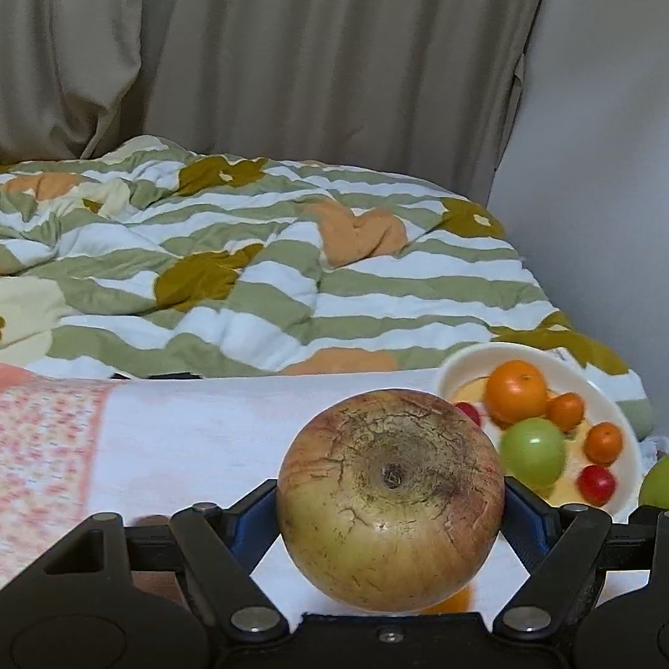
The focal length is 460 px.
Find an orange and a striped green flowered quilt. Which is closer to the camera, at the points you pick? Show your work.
Orange: pixel (516, 393), depth: about 37.3 cm
Striped green flowered quilt: pixel (153, 257), depth: about 71.8 cm
Depths: 37.3 < 71.8
Answer: orange
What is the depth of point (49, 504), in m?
0.25
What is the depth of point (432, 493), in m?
0.12
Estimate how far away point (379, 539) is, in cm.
11.1
